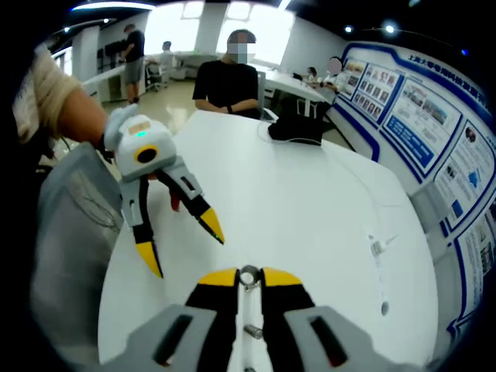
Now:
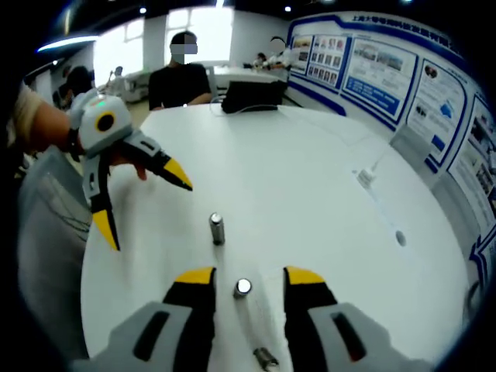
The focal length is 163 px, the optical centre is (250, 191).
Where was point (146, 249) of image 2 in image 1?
[175, 276]
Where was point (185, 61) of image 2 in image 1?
[239, 60]
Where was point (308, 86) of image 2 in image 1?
[351, 112]
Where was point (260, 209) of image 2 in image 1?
[282, 263]
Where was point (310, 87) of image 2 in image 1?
[352, 114]
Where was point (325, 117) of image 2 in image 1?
[362, 164]
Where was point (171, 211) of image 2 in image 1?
[204, 246]
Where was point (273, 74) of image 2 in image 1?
[320, 92]
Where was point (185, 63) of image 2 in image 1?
[239, 62]
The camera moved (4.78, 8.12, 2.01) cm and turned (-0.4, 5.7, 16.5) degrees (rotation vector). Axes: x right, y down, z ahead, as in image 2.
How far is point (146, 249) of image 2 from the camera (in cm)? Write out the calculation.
Same point in image 1: (175, 276)
Lens distortion: too large to triangulate
Depth by eye ≈ 18.0 cm
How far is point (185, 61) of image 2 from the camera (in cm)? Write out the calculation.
Same point in image 1: (239, 60)
Lens distortion: too large to triangulate
Depth by eye ≈ 82.5 cm
